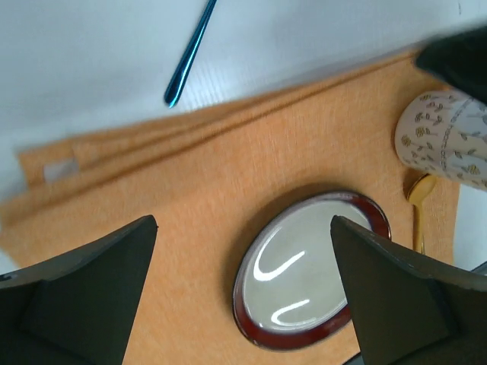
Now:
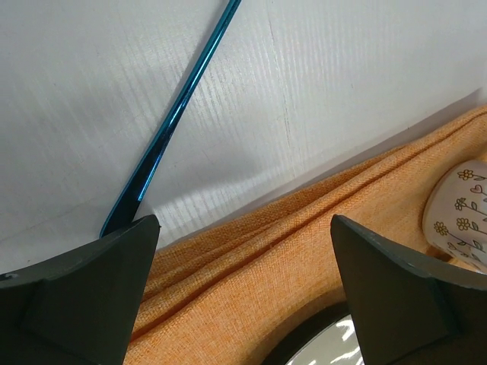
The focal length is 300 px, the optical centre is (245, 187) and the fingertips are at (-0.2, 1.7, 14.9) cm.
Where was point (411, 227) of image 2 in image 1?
[384, 144]
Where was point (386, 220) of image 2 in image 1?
[360, 130]
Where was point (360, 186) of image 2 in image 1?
[330, 86]
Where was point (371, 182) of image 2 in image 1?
[338, 84]
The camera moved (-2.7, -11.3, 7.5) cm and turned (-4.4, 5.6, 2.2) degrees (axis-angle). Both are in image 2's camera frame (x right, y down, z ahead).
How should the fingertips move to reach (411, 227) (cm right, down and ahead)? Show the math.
Same point in image 1: (384, 144)
Lens distortion: small
Corrected for the turn = (384, 144) rotated by (4.4, -5.6, -2.2) degrees = (349, 118)
Parallax in y = 118 − 227 = -109 px
Pixels from centre = 118 − 187 = -69 px
Depth = (focal length × move down − pixels from centre × move ahead) ÷ parallax = (300 × (-11.3) − (-69) × 7.5) ÷ (-109) = (-3390 − (-517.5)) ÷ (-109) = -2872.5 ÷ (-109) = 26.4 cm
Right of the camera ≈ 14.8 cm
Down from the camera ≈ 3.6 cm
Offset = (right, down, depth) − fingertips = (14.8, 3.6, 26.4) − (-0.2, 1.7, 14.9) = (15.0, 1.9, 11.5) cm
Between the fingers? no
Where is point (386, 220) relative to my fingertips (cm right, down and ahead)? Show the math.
Same point in image 1: (360, 130)
Lens distortion: small
Corrected for the turn = (360, 130) rotated by (4.4, -5.6, -2.2) degrees = (327, 104)
Parallax in y = 104 − 220 = -116 px
Pixels from centre = 104 − 187 = -83 px
Depth = (focal length × move down − pixels from centre × move ahead) ÷ parallax = (300 × (-11.3) − (-83) × 7.5) ÷ (-116) = (-3390 − (-622.5)) ÷ (-116) = -2767.5 ÷ (-116) = 23.9 cm
Right of the camera ≈ 11.4 cm
Down from the camera ≈ 2.7 cm
Offset = (right, down, depth) − fingertips = (11.4, 2.7, 23.9) − (-0.2, 1.7, 14.9) = (11.6, 1.0, 9.0) cm
Between the fingers? no
